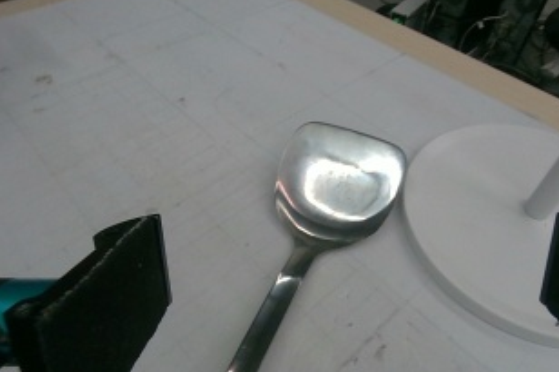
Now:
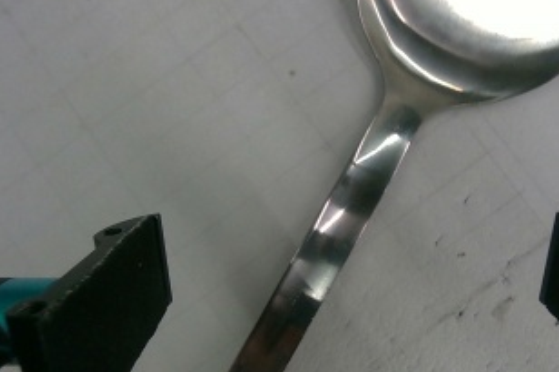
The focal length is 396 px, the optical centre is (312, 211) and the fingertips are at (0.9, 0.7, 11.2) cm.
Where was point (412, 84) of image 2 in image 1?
[309, 241]
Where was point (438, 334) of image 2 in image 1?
out of view
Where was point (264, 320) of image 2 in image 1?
[237, 358]
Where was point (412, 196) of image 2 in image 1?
[317, 297]
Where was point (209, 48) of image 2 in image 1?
[202, 237]
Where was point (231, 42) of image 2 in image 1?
[214, 233]
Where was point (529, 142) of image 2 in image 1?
[376, 263]
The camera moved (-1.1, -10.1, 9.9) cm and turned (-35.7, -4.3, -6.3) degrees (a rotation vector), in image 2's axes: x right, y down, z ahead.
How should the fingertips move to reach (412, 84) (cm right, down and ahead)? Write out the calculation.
Same point in image 1: (309, 241)
Lens distortion: small
With the camera's turn undone = (309, 241) rotated by (35.7, 4.3, 6.3) degrees = (354, -29)
Parallax in y = -29 - 84 = -113 px
Pixels from centre = -29 - 211 = -240 px
Depth = (focal length * move down - pixels from centre * move ahead) / parallax = (396 * (-10.1) - (-240) * 9.9) / (-113) = (-3999.6 - (-2376)) / (-113) = -1623.6 / (-113) = 14.4 cm
Right of the camera = (x - centre x) * depth / focal length = (412 - 312) * 14.4 / 396 = 3.6 cm
Down from the camera = (y - centre y) * depth / focal length = (84 - 211) * 14.4 / 396 = -4.6 cm
From the fingertips = (right, down, depth) - fingertips = (3.6, -4.6, 14.4) - (0.9, 0.7, 11.2) = (2.7, -5.3, 3.2) cm
Between the fingers? no
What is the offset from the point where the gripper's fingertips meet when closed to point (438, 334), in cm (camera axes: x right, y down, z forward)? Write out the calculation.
Same point in image 1: out of view, so can't triangulate
Depth ≈ 14.6 cm
Right of the camera = (x - centre x) * depth / focal length = (438 - 312) * 14.6 / 396 = 4.6 cm
Down from the camera = (y - centre y) * depth / focal length = (334 - 211) * 14.6 / 396 = 4.5 cm
From the fingertips = (right, down, depth) - fingertips = (4.6, 4.5, 14.6) - (0.9, 0.7, 11.2) = (3.7, 3.8, 3.4) cm
Between the fingers? no
